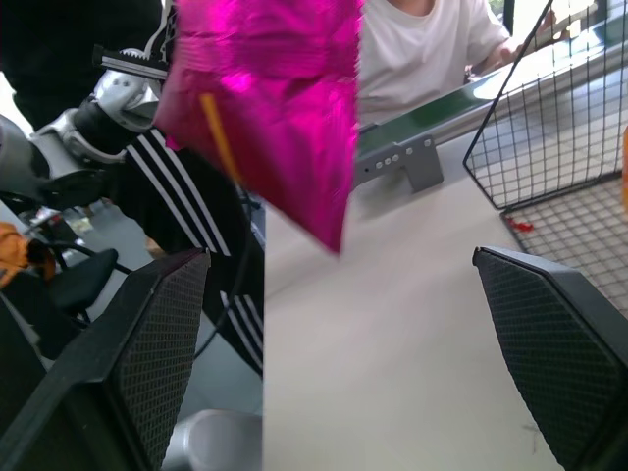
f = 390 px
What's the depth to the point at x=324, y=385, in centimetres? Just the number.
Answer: 32.5
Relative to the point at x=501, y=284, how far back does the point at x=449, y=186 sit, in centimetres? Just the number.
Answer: 39.1
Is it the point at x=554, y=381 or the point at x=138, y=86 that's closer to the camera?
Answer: point at x=554, y=381
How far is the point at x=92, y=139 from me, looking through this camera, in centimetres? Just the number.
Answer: 36.2
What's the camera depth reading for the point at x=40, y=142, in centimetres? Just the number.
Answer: 34.2
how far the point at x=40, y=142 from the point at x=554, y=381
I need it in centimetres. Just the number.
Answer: 41.0
